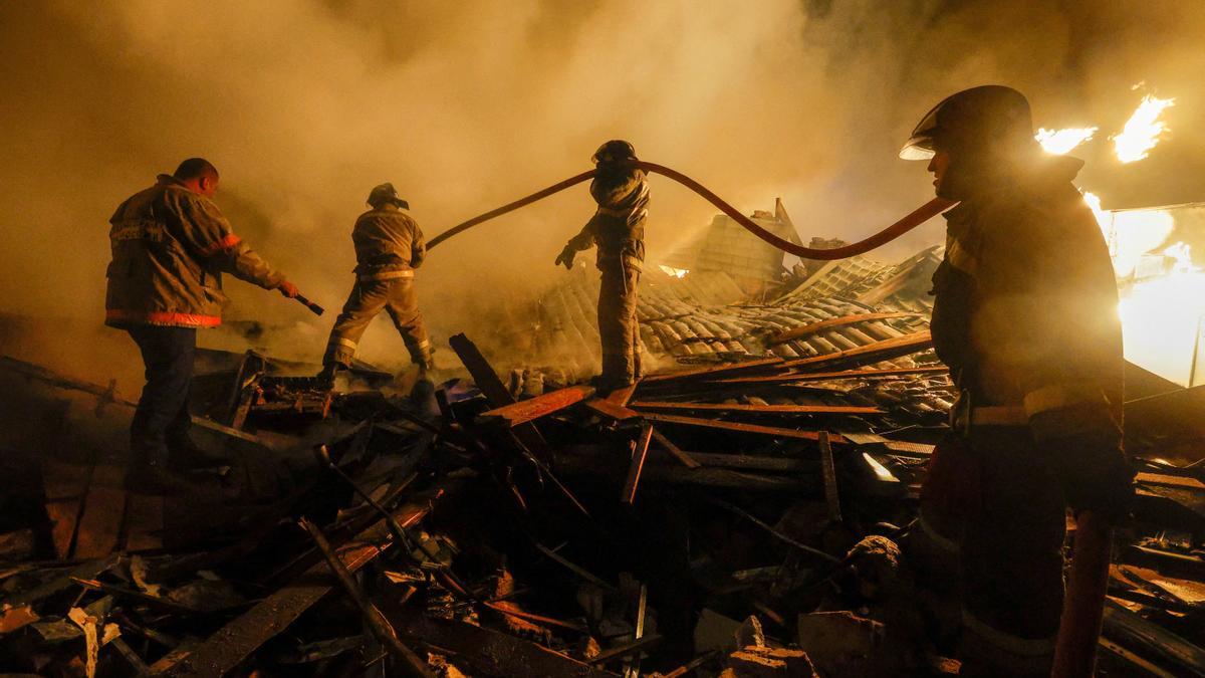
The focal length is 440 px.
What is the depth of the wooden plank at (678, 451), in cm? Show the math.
Endpoints: (651, 431), (697, 468)
True span ~ 42.9 cm
Span in the image = sqrt((697 - 651)**2 + (468 - 431)**2) = 59 px
Depth = focal length * true span / span in the image = 440 * 42.9 / 59 = 319.9 cm
